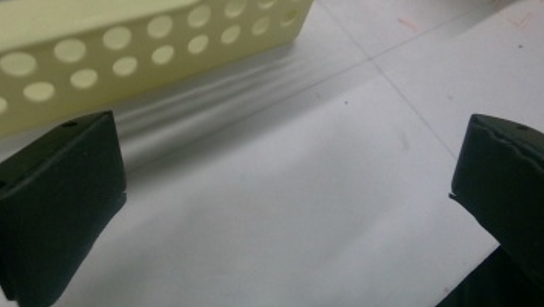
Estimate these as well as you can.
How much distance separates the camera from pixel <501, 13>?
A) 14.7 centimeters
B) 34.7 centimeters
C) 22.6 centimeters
C
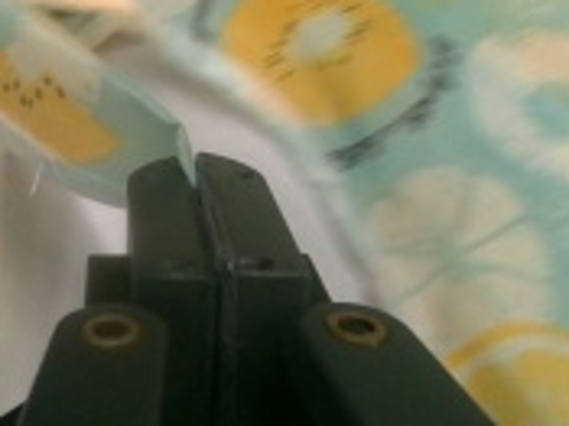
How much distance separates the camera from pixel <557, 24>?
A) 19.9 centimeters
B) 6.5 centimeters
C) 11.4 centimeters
A
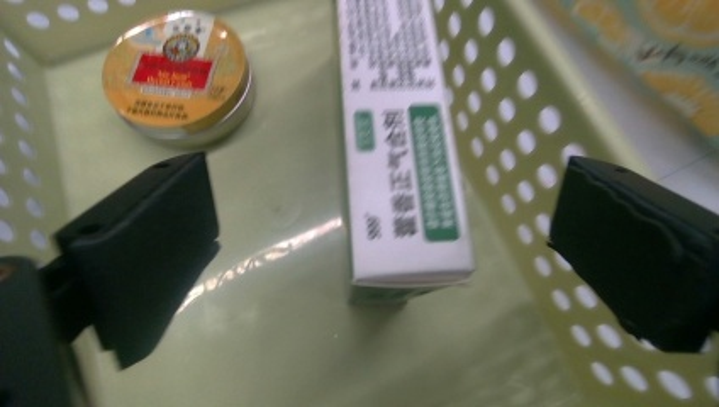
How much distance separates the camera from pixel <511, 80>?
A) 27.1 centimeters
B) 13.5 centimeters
B
